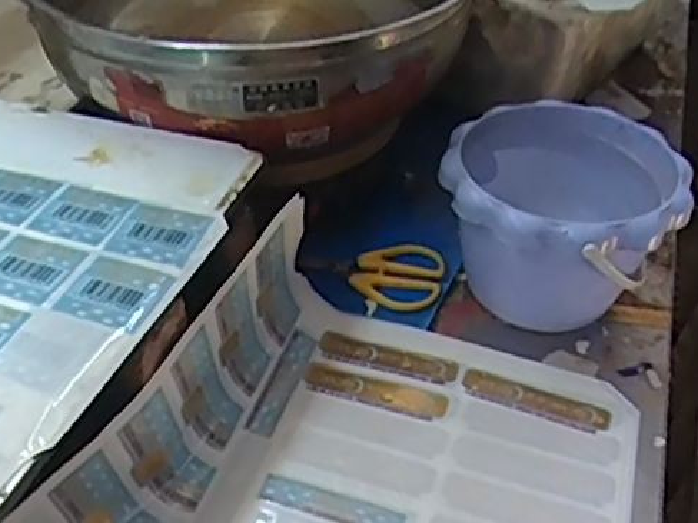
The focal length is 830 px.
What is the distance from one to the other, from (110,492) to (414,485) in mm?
171

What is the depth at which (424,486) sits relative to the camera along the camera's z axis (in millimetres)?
480

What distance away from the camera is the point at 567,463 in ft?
1.623

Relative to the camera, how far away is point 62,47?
1.754 feet

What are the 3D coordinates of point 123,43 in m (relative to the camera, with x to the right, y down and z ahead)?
(-0.132, -0.128, 0.483)

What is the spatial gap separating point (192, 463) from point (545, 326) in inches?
9.89

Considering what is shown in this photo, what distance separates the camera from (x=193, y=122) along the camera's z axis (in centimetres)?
50.7

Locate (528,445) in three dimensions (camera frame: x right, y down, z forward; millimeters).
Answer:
(110, 112, 506)

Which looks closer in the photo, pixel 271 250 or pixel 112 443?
pixel 112 443

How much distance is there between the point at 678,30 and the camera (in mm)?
861

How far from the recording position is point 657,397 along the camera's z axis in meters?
0.530

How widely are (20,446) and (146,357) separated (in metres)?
0.080

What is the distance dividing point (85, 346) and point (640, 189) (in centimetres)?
36.4

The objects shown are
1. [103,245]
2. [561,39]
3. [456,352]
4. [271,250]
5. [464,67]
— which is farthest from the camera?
[464,67]

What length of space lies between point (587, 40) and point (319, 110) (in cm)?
28.7

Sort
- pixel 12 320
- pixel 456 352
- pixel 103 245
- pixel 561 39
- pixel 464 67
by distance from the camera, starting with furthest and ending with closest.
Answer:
1. pixel 464 67
2. pixel 561 39
3. pixel 456 352
4. pixel 103 245
5. pixel 12 320

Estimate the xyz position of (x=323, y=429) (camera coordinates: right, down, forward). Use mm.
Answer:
(-15, 104, 510)

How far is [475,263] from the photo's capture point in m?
0.563

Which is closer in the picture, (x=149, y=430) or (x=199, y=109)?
(x=149, y=430)

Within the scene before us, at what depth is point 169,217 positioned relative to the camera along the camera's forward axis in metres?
0.453

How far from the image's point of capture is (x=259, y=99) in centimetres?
48.9

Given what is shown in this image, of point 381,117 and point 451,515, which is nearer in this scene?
point 451,515

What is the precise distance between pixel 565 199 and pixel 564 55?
151 millimetres
